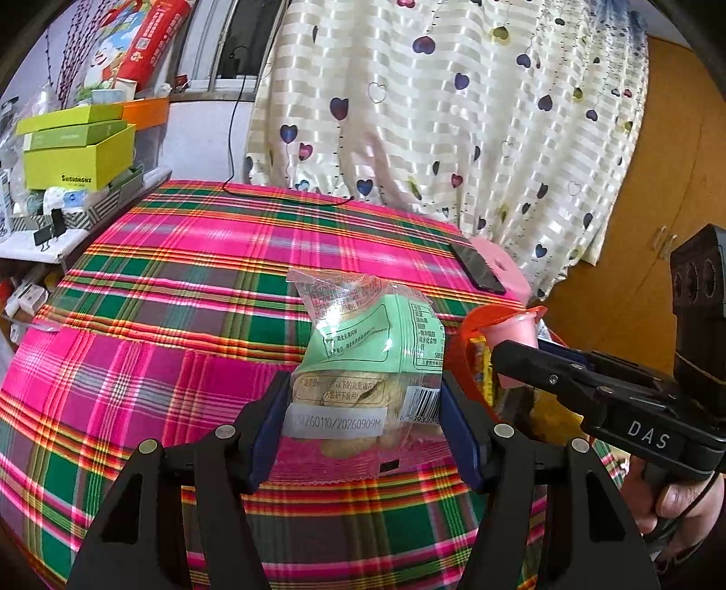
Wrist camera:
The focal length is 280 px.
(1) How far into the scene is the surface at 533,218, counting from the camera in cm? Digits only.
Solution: 82.5
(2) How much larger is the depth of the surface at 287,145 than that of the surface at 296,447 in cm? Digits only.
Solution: 45.6
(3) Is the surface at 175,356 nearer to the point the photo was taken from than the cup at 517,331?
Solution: Nope.
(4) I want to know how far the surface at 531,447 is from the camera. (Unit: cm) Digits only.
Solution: 6.3
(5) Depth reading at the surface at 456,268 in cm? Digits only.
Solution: 50.8
